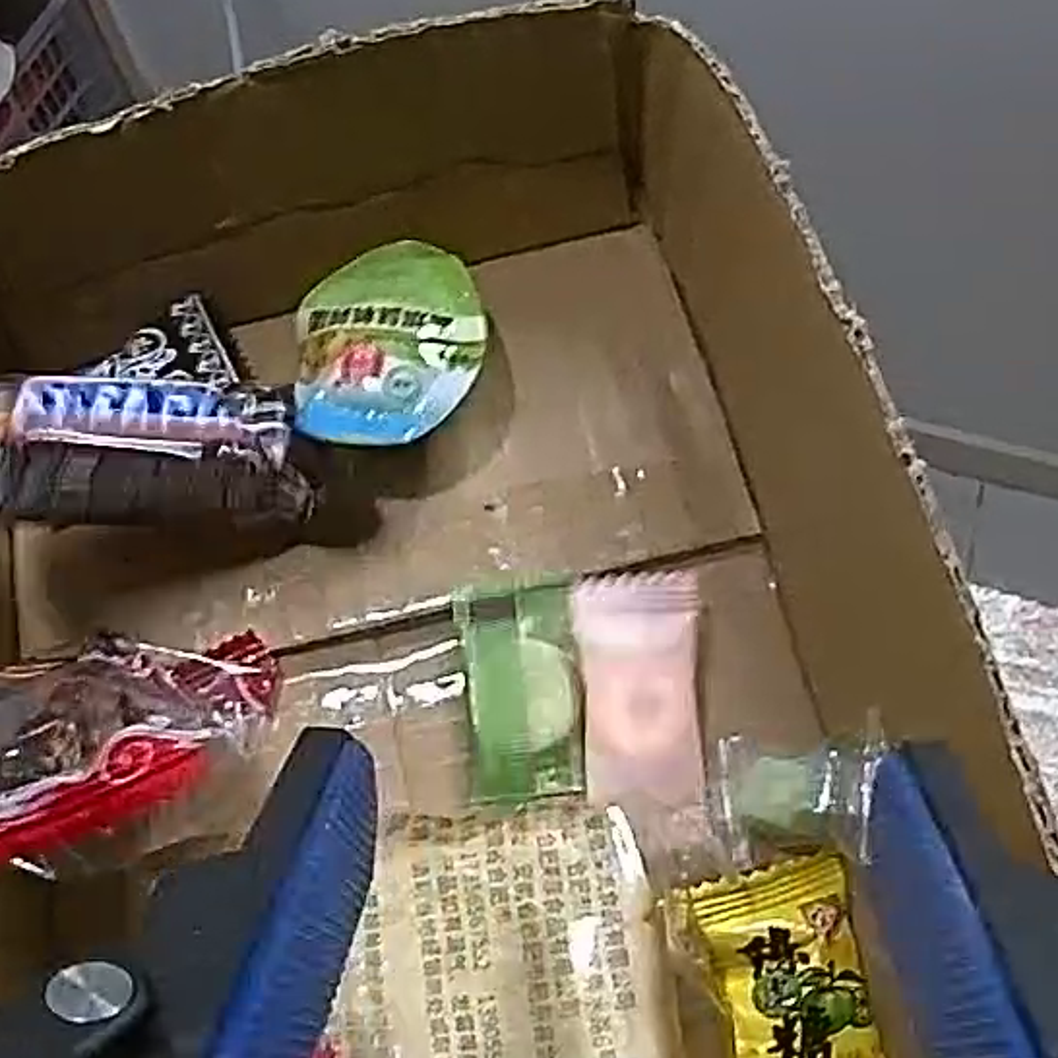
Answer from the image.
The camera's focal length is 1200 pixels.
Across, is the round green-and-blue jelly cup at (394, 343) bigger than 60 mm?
no

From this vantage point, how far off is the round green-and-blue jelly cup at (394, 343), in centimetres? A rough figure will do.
Approximately 22 cm.

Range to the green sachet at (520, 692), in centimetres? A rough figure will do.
I'd estimate 21 cm.

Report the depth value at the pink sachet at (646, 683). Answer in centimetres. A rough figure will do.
It's roughly 21 cm from the lens.

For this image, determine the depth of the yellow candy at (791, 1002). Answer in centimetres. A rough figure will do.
The depth is 18 cm.

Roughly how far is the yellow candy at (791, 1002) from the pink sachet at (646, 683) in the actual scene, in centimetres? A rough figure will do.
Estimated: 6 cm.

